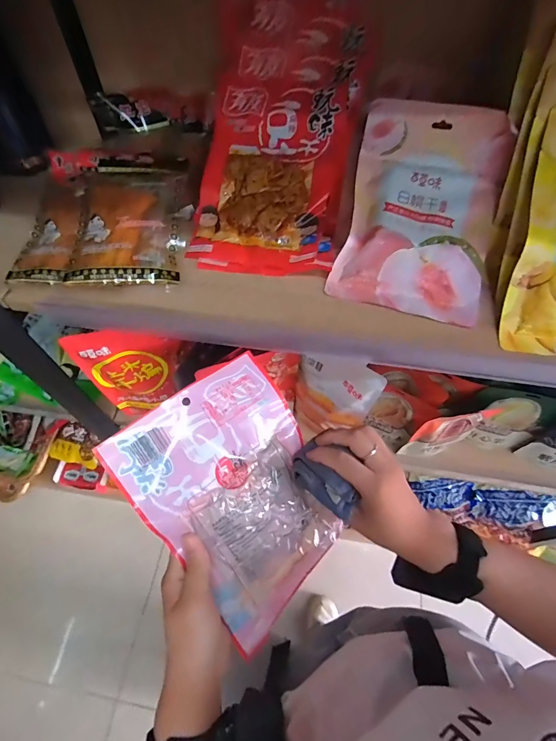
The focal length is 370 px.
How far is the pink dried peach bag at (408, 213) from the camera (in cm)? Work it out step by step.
Endpoints: (443, 103), (400, 312)
Actual size: about 24.4 cm
Size in the image = sqrt((443 - 400)^2 + (312 - 103)^2) = 213 px
Distance = focal length * actual size / size in the image = 370 * 24.4 / 213 = 42.4 cm
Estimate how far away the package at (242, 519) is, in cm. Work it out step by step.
Endpoints: (114, 435), (263, 642)
Actual size: about 24.5 cm
Size in the image = sqrt((263 - 114)^2 + (642 - 435)^2) = 255 px
Distance = focal length * actual size / size in the image = 370 * 24.5 / 255 = 35.5 cm
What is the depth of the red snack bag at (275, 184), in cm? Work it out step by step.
Endpoints: (292, 87), (257, 275)
Actual size: about 23.9 cm
Size in the image = sqrt((292 - 257)^2 + (275 - 87)^2) = 191 px
Distance = focal length * actual size / size in the image = 370 * 23.9 / 191 = 46.3 cm
